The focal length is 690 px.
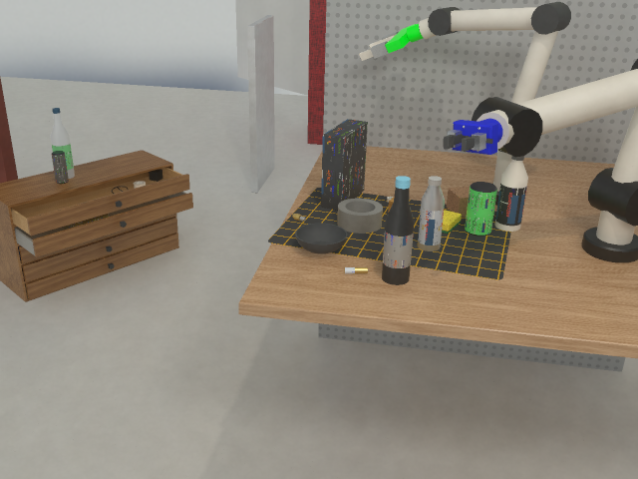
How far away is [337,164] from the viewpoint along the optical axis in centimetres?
179.1

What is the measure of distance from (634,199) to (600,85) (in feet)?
0.870

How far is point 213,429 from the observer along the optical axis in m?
2.225

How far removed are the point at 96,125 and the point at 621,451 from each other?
4.373m

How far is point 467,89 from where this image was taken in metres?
2.223

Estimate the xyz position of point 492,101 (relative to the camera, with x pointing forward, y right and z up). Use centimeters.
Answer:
(148.6, 37.3, 29.6)

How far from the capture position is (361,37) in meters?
2.211

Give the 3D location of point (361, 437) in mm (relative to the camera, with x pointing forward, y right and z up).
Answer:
(2206, 135, -630)

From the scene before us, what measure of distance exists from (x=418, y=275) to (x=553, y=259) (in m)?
0.339

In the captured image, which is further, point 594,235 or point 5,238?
point 5,238

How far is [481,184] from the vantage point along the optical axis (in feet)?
5.575

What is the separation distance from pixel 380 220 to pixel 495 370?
109.0 centimetres

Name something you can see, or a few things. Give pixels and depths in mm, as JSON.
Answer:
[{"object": "bowl", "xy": [321, 237], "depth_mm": 1665}, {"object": "bottle", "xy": [398, 236], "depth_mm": 1431}]

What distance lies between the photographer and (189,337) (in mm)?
2699

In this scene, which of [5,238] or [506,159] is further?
[5,238]

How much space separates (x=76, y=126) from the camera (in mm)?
5259

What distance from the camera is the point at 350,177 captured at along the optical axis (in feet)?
6.077

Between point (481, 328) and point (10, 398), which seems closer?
point (481, 328)
